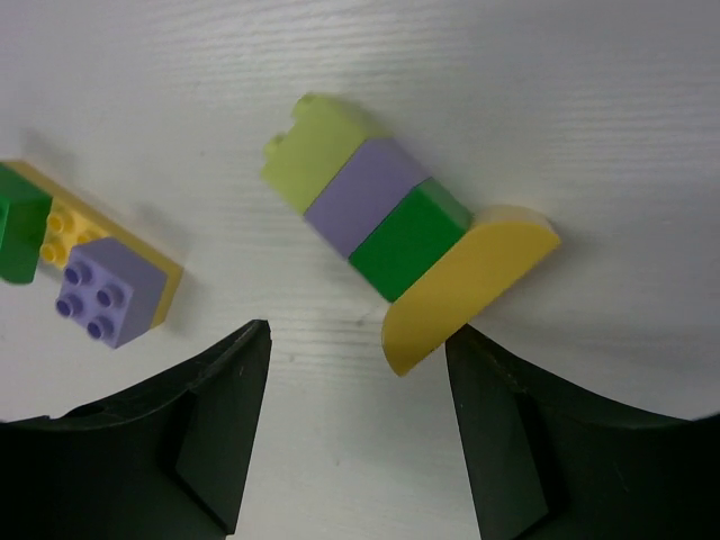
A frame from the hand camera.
[request] Measuring how far the lilac brick at (380, 173) is from the yellow brick at (511, 239), with the tape's end hooked on the lilac brick at (380, 173), which way does the tape run across the photo: right or left?
[reply] right
[request] Which horizontal direction in the image must a gripper holding the yellow brick at (511, 239) go to deliver it to the lilac brick at (380, 173), left or right?
[reply] left
